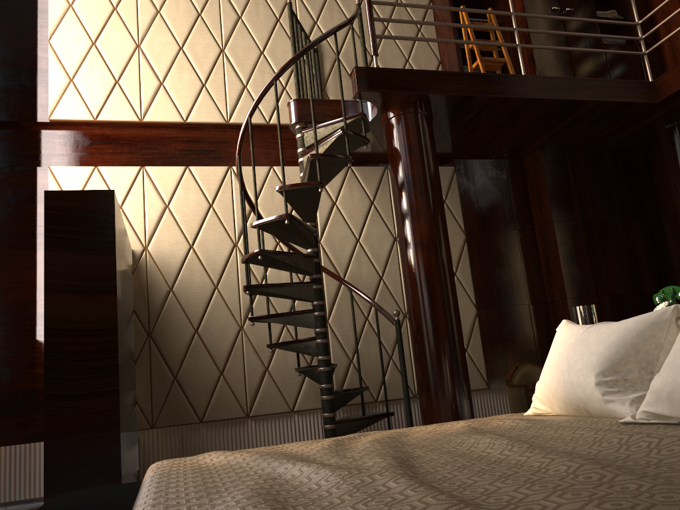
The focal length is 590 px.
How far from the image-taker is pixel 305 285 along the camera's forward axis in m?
3.61

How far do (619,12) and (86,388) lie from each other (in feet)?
17.2

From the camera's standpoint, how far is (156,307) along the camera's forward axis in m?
3.90

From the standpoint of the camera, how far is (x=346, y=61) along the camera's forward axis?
4.72 metres

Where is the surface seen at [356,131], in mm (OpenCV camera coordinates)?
(111, -813, 3865)

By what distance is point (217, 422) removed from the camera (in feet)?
12.7

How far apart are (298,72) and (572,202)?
7.84 feet

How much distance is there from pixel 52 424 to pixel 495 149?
3.61 meters

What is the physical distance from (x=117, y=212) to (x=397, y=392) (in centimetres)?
231

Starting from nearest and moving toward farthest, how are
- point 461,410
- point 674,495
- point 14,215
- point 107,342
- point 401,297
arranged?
point 674,495 → point 107,342 → point 461,410 → point 14,215 → point 401,297

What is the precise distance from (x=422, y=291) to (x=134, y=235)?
77.5 inches

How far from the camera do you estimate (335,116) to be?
3873 mm

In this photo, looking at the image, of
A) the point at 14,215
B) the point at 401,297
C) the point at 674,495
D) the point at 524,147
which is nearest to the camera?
the point at 674,495

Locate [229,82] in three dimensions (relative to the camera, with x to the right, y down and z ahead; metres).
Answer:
(-0.83, -1.29, 4.41)

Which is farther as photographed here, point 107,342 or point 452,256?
point 452,256

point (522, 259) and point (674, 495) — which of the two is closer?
point (674, 495)

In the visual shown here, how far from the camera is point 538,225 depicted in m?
4.79

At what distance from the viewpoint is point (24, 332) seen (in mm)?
3692

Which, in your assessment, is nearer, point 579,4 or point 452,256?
point 452,256

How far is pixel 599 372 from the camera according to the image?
5.11 feet

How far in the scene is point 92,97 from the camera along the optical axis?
4.11 meters

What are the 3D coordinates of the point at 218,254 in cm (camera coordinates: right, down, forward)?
(-85, -1, 409)

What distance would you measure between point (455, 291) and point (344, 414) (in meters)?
1.25
